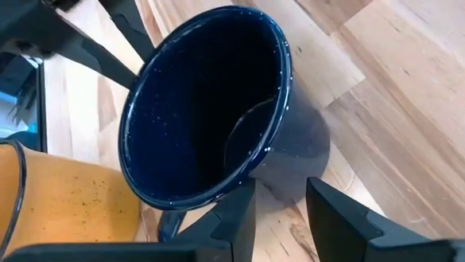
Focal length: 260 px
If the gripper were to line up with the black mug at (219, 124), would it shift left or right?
The black mug at (219, 124)? left.
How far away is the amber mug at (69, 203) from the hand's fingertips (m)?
I'd put it at 0.166 m.
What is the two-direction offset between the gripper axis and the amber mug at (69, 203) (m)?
The gripper should go 0.147 m left and 0.048 m down.
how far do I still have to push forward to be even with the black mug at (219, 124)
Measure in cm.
Roughly 8.8 cm.
